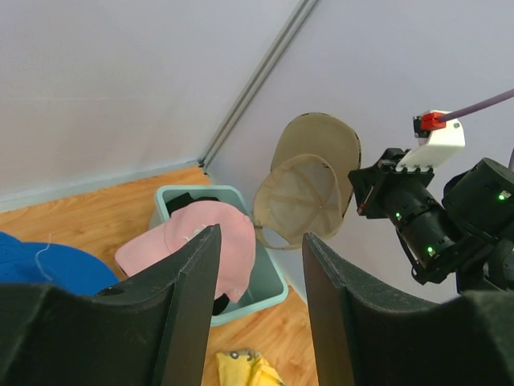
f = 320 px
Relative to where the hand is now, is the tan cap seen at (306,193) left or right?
Right.

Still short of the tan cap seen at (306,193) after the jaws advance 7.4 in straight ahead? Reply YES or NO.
YES.

